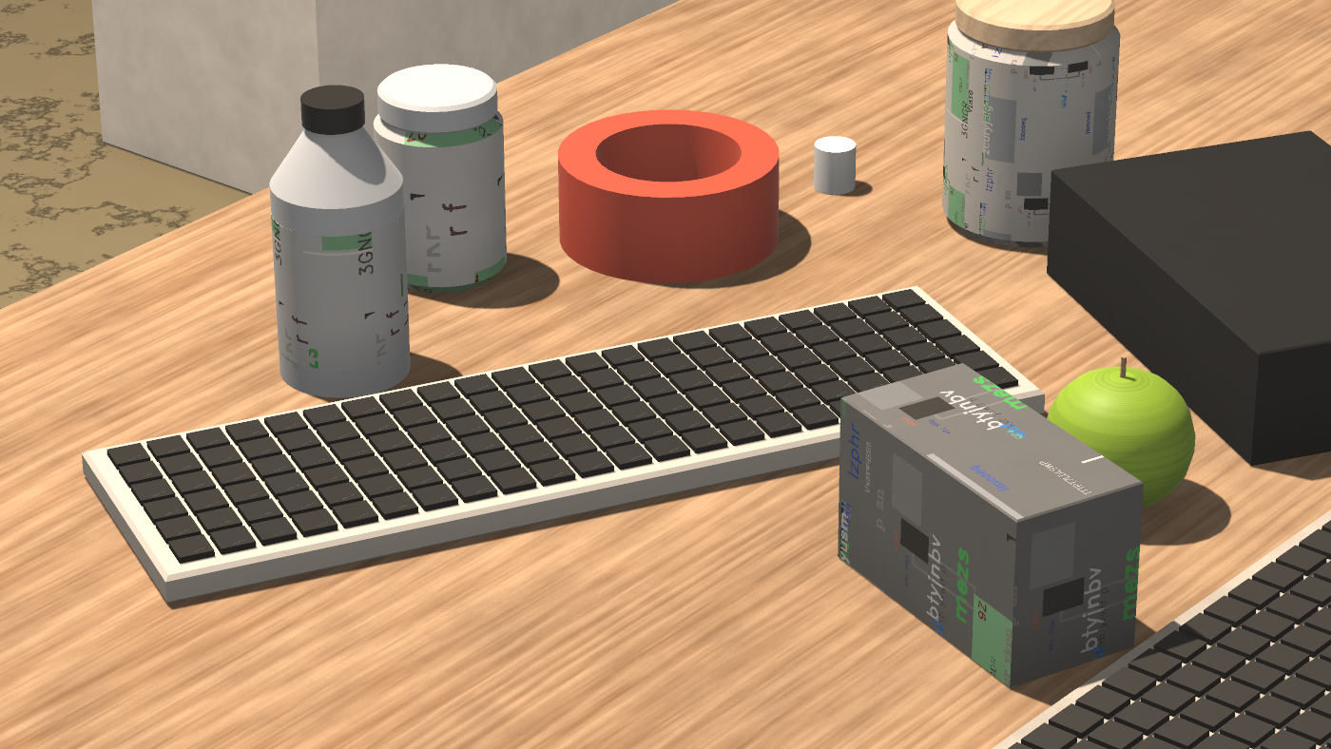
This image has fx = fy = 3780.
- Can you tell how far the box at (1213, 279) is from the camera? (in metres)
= 1.79
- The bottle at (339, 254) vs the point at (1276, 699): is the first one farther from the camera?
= Yes.
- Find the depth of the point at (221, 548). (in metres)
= 1.65
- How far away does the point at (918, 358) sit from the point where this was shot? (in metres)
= 1.81
